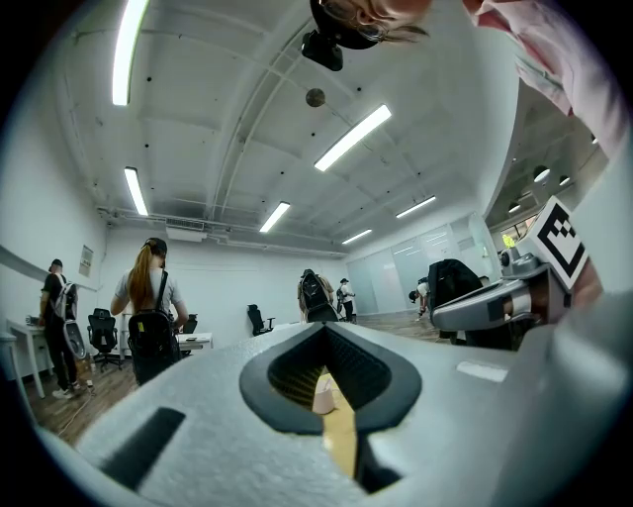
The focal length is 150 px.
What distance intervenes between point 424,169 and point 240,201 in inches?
190.67

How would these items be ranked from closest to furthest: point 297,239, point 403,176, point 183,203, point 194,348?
point 194,348 → point 183,203 → point 403,176 → point 297,239

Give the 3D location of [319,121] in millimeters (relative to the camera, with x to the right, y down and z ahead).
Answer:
(54, -2082, 1904)

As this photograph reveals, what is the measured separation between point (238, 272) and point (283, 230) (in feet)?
6.10

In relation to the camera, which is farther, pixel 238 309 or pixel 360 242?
pixel 360 242

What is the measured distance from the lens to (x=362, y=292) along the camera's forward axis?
5319 millimetres

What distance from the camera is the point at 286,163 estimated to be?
259.7 cm

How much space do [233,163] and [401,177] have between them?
13.145 feet

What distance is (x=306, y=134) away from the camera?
208.2cm

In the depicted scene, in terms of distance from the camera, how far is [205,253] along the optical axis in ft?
11.03

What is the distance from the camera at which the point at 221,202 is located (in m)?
3.00

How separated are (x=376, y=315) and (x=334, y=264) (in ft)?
7.95

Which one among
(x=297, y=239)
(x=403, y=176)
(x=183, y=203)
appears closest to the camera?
(x=183, y=203)

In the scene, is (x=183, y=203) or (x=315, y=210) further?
(x=315, y=210)

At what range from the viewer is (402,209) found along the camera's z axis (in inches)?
184.37

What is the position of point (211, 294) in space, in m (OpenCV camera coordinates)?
(-2.595, 1.025, 3.165)

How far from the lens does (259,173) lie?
2.66 metres

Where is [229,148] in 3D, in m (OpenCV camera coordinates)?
(-1.304, -1.585, 1.789)

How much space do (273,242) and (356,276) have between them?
327.6 cm

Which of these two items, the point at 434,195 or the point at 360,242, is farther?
the point at 360,242

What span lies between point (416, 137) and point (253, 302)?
5528 millimetres

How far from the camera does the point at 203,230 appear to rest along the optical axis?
9.714 feet

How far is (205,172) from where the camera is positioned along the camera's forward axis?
215.4cm
